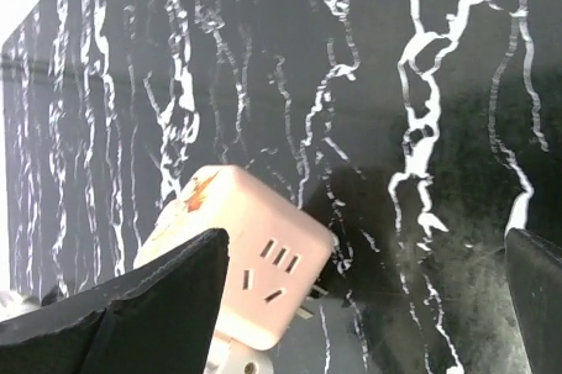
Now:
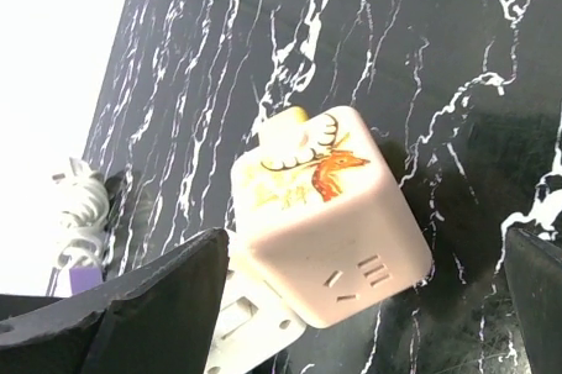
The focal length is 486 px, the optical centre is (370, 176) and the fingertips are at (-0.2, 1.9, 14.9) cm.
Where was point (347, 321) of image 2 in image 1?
[298, 330]
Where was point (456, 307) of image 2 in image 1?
[378, 274]
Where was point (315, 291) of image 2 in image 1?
[247, 301]
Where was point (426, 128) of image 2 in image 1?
[304, 132]
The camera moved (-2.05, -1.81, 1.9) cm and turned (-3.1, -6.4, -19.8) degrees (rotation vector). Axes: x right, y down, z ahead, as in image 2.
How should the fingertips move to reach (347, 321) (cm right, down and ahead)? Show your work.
Same point in image 1: (298, 330)
Lens distortion: small
Without the rotation = (298, 330) rotated by (3.1, 6.4, 19.8) degrees = (310, 277)
Shift in y = 277 - 321 = -44 px
Pixels from centre = 277 - 176 = 101 px
Depth = (focal length * move down - pixels from centre * move ahead) / shift = (486 * (-1.81) - 101 * 1.9) / (-44) = (-879.66 - 191.9) / (-44) = -1071.56 / (-44) = 24.4 cm
Right of the camera = (x - centre x) * depth / focal length = (347 - 370) * 24.4 / 486 = -1.2 cm
Down from the camera = (y - centre y) * depth / focal length = (321 - 176) * 24.4 / 486 = 7.3 cm
Offset = (right, down, depth) - fingertips = (-1.2, 7.3, 24.4) - (-0.2, 1.9, 14.9) = (-1.0, 5.4, 9.5) cm
Is that point where the fingertips would close? no
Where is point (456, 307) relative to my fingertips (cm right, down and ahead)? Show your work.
Same point in image 1: (378, 274)
Lens distortion: small
Without the rotation = (378, 274) rotated by (3.1, 6.4, 19.8) degrees = (402, 254)
Shift in x = 402 - 456 = -54 px
Pixels from centre = 402 - 370 = 32 px
Depth = (focal length * move right - pixels from centre * move ahead) / shift = (486 * (-2.05) - 32 * 1.9) / (-54) = (-996.3 - 60.8) / (-54) = -1057.1 / (-54) = 19.6 cm
Right of the camera = (x - centre x) * depth / focal length = (456 - 370) * 19.6 / 486 = 3.5 cm
Down from the camera = (y - centre y) * depth / focal length = (307 - 176) * 19.6 / 486 = 5.3 cm
Offset = (right, down, depth) - fingertips = (3.5, 5.3, 19.6) - (-0.2, 1.9, 14.9) = (3.7, 3.4, 4.7) cm
Is that point where the fingertips would close? no
